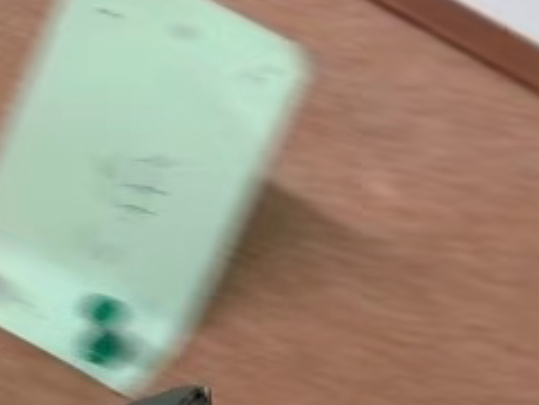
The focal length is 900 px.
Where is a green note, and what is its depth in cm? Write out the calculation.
Location: (158, 98)
Edge pixels: (30, 339), (212, 3)
Apparent span = sqrt((212 - 30)^2 + (339 - 3)^2) = 382 px
True span: about 7.4 cm
Distance from the camera = focal length * true span / apparent span = 900 * 7.4 / 382 = 17.4 cm
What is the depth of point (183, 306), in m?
0.177
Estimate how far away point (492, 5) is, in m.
0.280
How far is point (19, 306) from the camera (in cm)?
17.1
